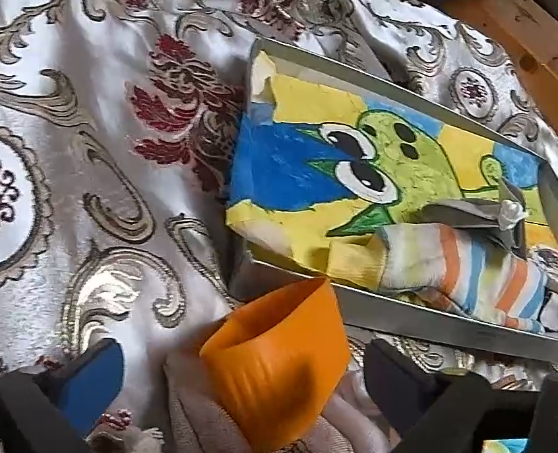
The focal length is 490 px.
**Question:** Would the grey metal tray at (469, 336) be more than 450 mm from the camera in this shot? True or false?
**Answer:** false

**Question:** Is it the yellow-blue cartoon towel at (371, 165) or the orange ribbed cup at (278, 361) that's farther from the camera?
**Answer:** the yellow-blue cartoon towel

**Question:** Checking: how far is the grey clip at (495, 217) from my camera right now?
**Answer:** 314 mm

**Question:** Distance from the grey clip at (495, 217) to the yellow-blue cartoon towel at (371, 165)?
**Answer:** 124 mm

